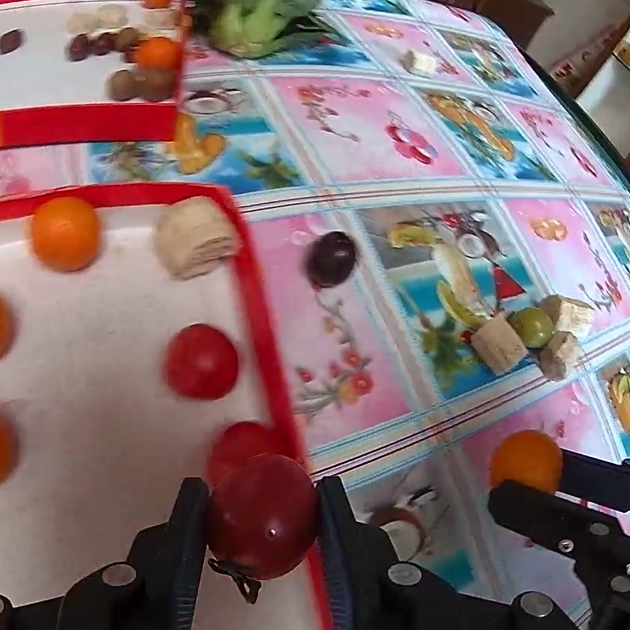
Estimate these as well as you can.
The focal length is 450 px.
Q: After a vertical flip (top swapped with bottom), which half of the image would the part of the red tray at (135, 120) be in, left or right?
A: left
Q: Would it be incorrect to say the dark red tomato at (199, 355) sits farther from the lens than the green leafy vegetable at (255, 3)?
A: yes
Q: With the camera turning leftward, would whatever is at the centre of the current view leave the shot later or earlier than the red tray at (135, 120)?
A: earlier
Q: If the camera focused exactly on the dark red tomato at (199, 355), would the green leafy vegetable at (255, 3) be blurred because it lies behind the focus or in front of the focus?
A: behind the focus
